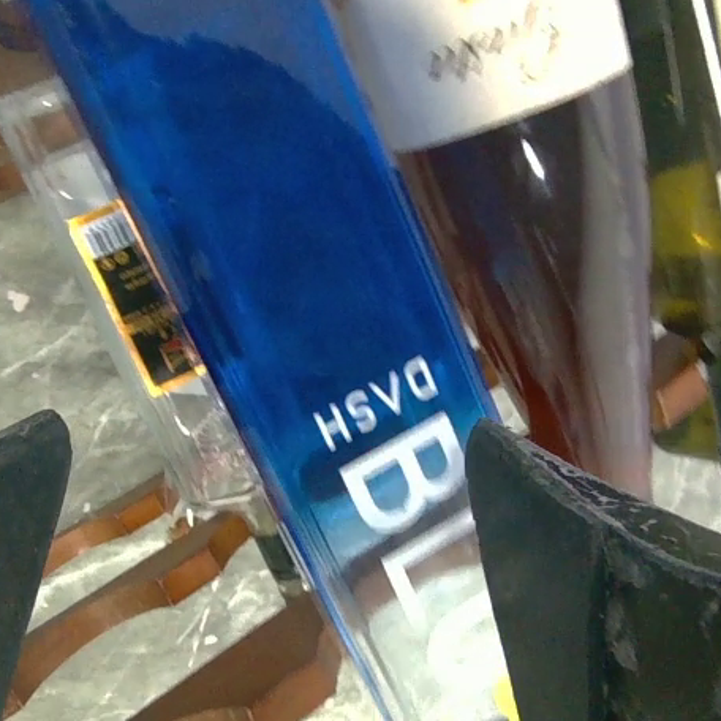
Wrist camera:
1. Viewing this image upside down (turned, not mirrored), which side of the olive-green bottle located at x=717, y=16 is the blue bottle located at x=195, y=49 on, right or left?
Right
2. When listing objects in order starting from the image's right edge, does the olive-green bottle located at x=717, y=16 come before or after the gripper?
Before
